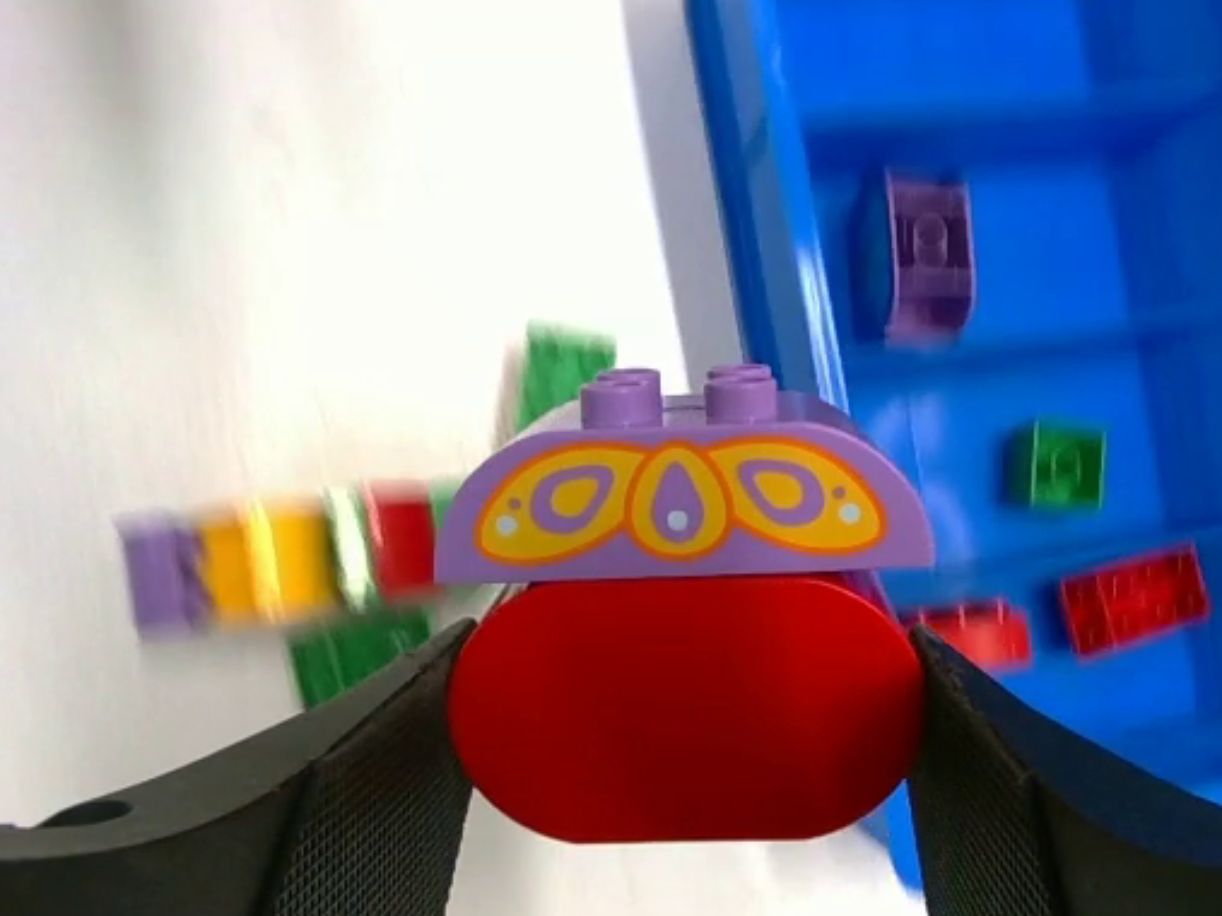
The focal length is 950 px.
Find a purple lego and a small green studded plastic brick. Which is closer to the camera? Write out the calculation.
Purple lego: pixel (736, 478), depth: about 11.3 cm
Small green studded plastic brick: pixel (1056, 461), depth: about 37.7 cm
Compare the depths: 11.3 < 37.7
Answer: purple lego
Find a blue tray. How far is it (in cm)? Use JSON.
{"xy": [1105, 100], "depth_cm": 35.0}
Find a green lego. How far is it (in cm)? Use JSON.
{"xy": [338, 654], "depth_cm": 29.9}
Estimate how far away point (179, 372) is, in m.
0.325
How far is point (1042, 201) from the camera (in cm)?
39.7
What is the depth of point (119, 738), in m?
0.316
